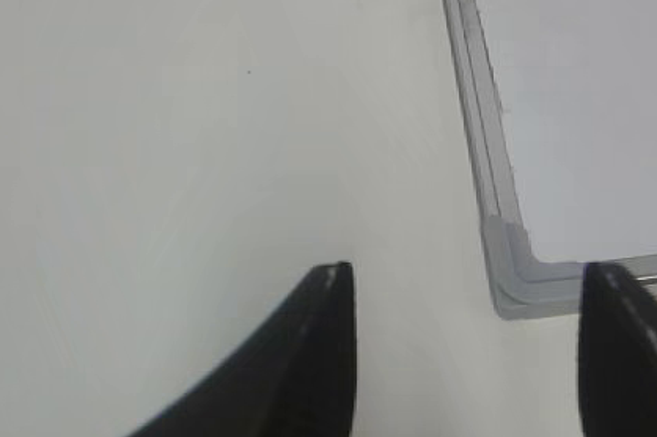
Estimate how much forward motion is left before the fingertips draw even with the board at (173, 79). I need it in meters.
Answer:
0.333 meters forward.
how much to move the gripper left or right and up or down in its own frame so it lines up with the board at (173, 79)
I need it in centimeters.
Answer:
It's 16.1 centimeters to the left and 6.8 centimeters down in the gripper's frame.
